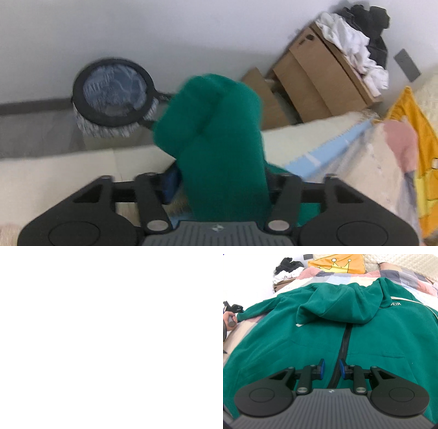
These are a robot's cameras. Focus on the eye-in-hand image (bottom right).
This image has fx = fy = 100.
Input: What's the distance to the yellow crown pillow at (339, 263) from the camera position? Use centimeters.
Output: Approximately 76.5 cm.
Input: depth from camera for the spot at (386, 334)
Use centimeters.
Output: Approximately 19.5 cm.
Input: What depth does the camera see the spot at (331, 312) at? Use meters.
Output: Approximately 0.206 m.
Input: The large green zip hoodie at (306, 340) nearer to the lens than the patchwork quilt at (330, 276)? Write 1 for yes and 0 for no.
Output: 1
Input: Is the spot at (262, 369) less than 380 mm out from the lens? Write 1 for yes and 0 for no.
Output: 1
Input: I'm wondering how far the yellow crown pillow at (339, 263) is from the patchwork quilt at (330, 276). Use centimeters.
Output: Approximately 26.2 cm.
